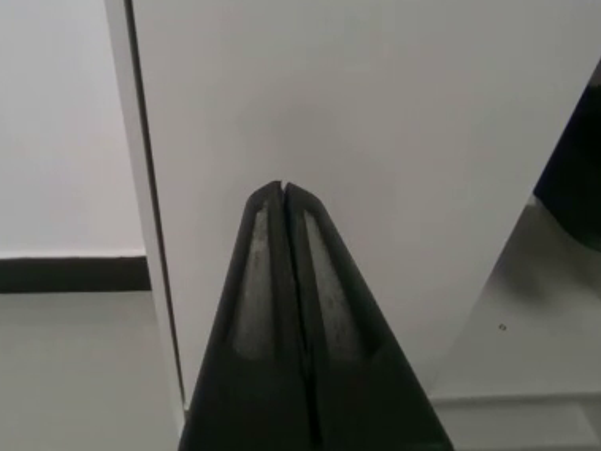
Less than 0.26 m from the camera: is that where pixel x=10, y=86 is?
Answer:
No
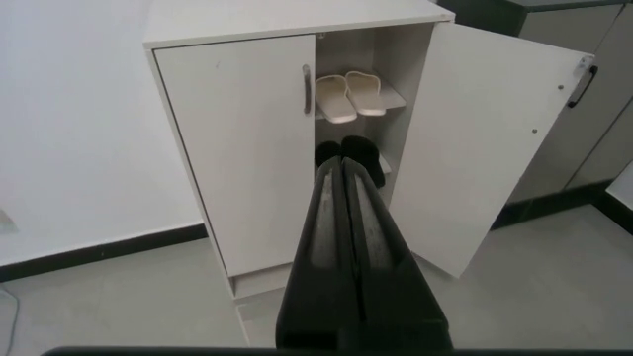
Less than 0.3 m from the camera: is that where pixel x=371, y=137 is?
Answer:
No
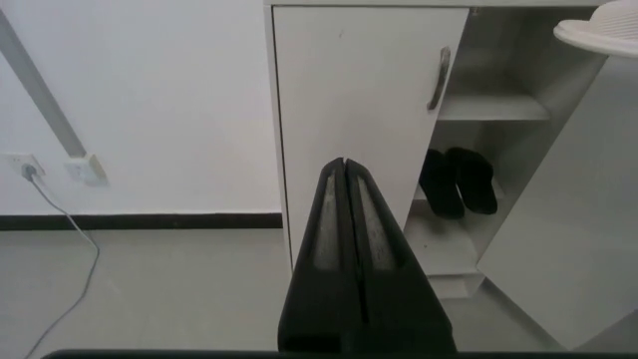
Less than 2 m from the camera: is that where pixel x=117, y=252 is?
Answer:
Yes
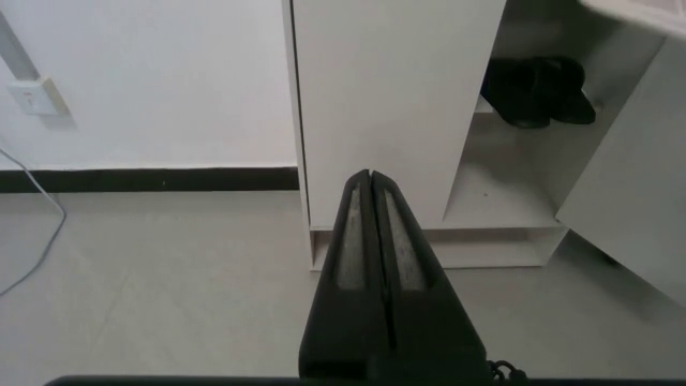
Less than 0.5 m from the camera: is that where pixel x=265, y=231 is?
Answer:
No
